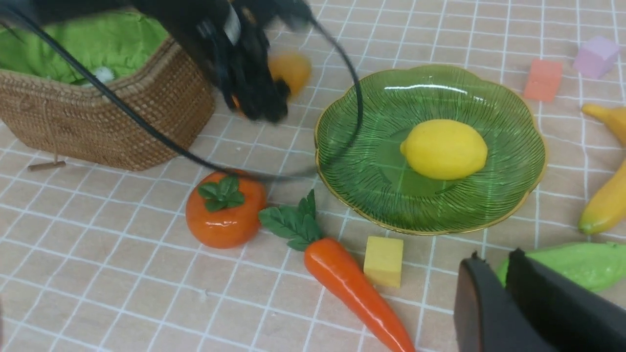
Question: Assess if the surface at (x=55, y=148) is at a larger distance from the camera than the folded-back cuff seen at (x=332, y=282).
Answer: No folded-back cuff in view, so I can't say.

Question: quick q: the gourd seen at (x=563, y=264) under 77cm from the cam?
Answer: yes

Question: Is the surface at (x=484, y=125) less than 100cm away from where the picture was taken?
Answer: yes

